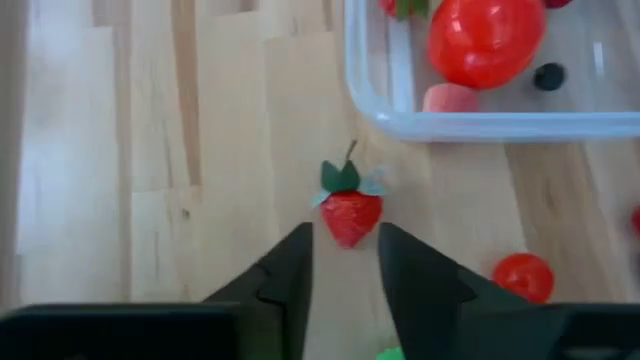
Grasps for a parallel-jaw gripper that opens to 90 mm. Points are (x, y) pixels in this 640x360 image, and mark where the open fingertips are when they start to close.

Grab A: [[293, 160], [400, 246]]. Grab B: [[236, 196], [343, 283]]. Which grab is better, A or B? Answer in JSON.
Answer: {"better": "A", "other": "misses"}

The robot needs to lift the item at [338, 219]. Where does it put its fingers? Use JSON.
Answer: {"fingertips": [[300, 202], [398, 212]]}

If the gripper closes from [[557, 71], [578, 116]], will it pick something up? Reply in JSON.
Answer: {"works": false, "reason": "slips"}

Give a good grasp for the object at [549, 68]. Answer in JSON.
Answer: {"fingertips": [[521, 59], [568, 104]]}

